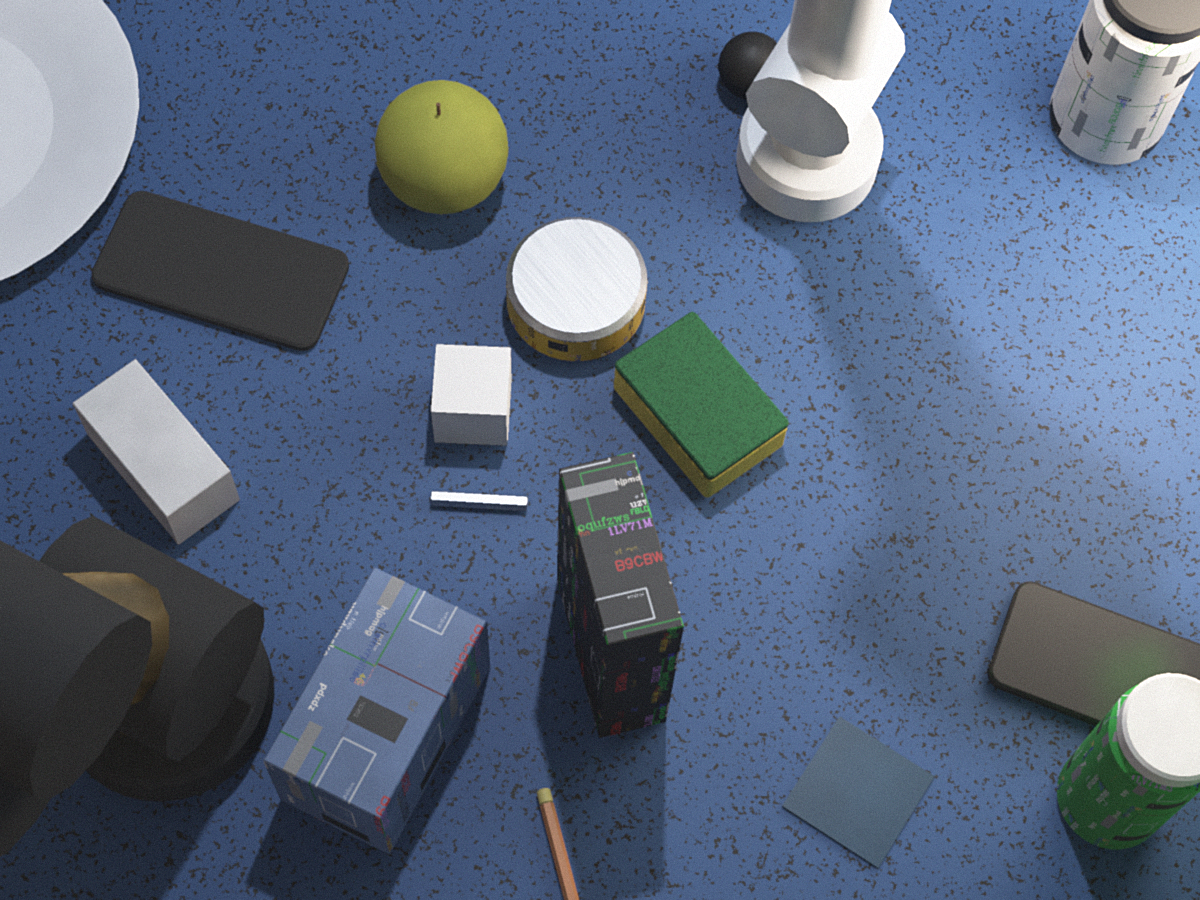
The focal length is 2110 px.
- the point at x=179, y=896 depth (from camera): 115 centimetres
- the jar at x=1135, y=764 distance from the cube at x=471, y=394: 43 centimetres
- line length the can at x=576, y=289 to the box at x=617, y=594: 27 centimetres
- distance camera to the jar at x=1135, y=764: 105 centimetres
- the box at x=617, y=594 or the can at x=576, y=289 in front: the box
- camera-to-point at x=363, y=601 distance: 113 centimetres
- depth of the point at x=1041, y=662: 120 centimetres
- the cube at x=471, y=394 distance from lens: 122 centimetres
